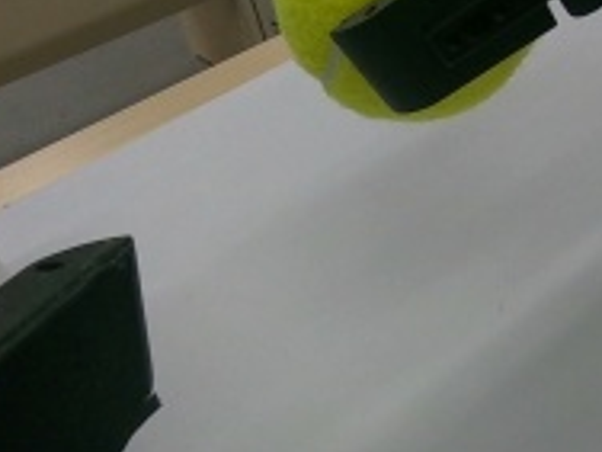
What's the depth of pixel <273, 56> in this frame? About 54 cm.
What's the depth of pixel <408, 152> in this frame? About 37 cm.
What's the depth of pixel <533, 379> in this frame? About 23 cm.
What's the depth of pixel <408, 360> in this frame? About 25 cm.
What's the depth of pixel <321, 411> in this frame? About 25 cm.
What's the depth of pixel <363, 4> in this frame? About 14 cm.
